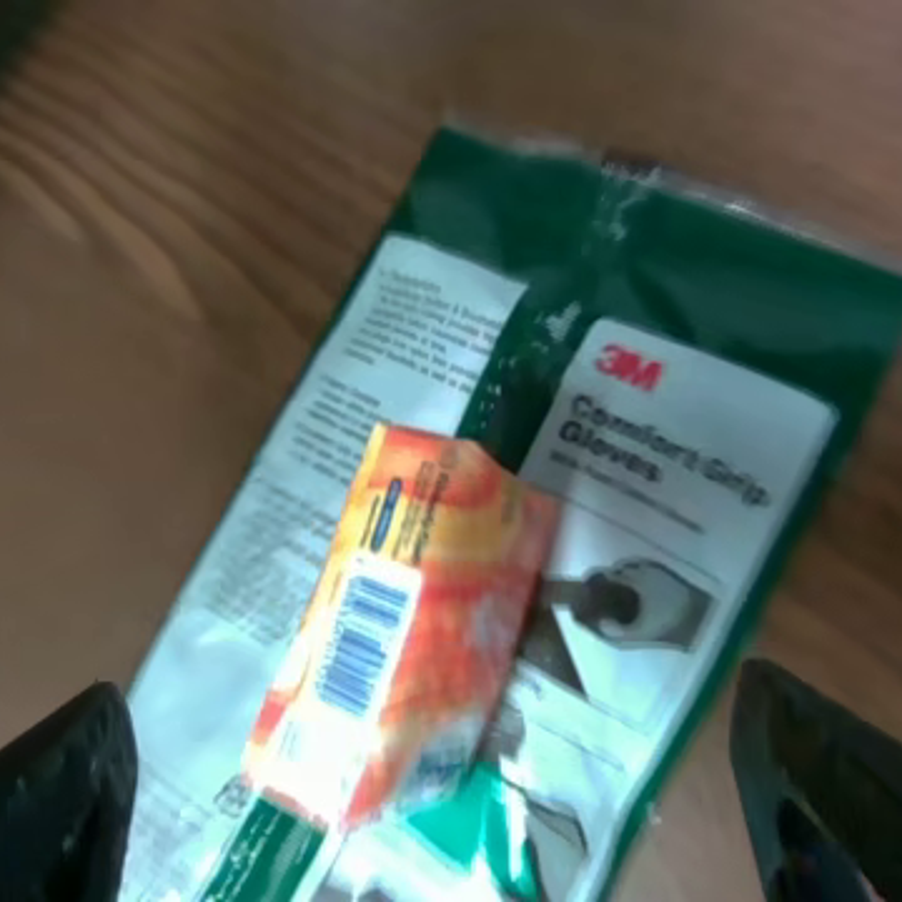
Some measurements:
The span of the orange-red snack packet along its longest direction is 75 mm.
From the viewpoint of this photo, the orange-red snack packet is 150 mm away.
